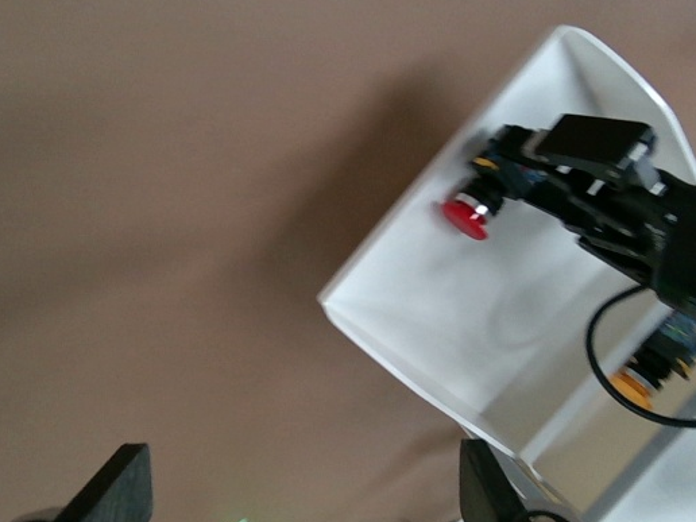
Prompt: How far away from the viewer does pixel [418, 88] sit?
Response: ~48.7 cm

Prompt: Give the depth of pixel [602, 420] relative to the camera.
Response: ~41.3 cm

Prompt: What's the camera depth reading for pixel [652, 196]?
Response: ~28.3 cm

Prompt: Depth reading at pixel [582, 43]?
Response: ~34.3 cm

